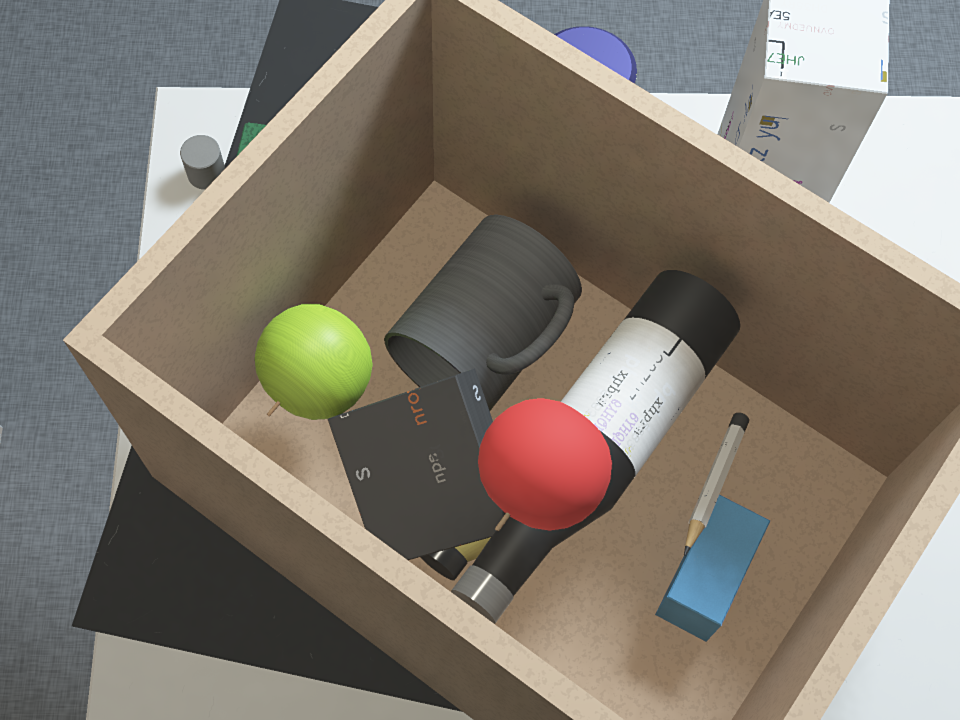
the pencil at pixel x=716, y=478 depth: 32 inches
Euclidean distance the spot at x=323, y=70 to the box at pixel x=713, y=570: 15 inches
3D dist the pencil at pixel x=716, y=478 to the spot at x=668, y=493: 2 inches
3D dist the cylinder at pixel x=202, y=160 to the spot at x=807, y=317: 17 inches
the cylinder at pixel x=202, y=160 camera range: 36 inches
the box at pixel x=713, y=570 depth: 31 inches
